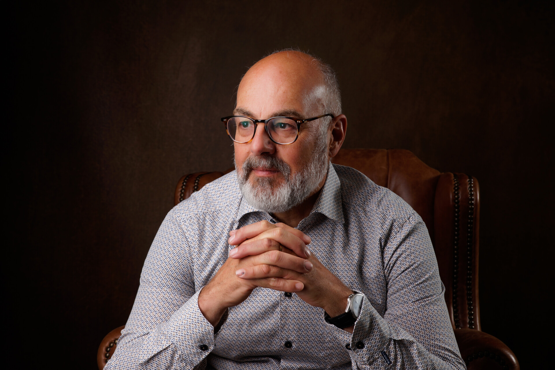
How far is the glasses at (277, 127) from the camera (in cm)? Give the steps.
Opposite edges: (220, 119), (334, 116)
Physical size ≈ 18.2 cm
Size in pixels = √((334 − 220)² + (119 − 116)²) = 114 px
Focal length ≈ 920 px
Distance = focal length × physical size ÷ size in pixels = 920 × 18.2 ÷ 114 = 146.9 cm
